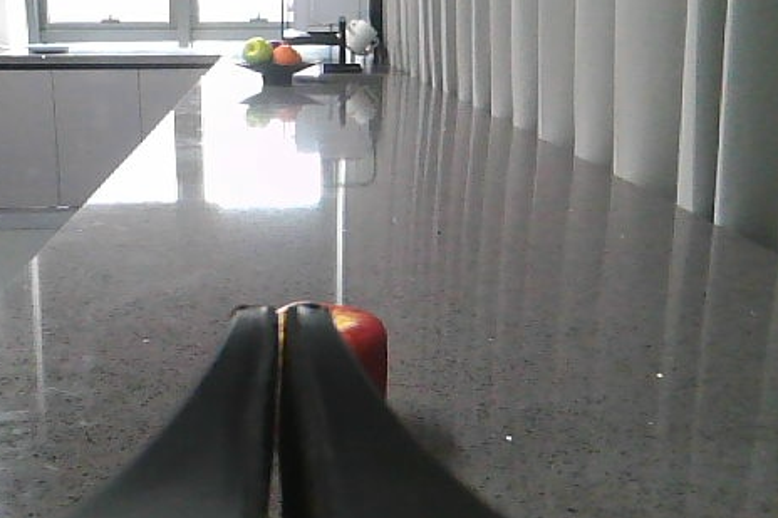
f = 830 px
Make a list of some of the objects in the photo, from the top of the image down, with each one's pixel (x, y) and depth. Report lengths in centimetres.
- orange fruit: [284, 54], 237.5 cm
- dark fruit bowl: [272, 74], 237.3 cm
- red apple: [361, 329], 39.9 cm

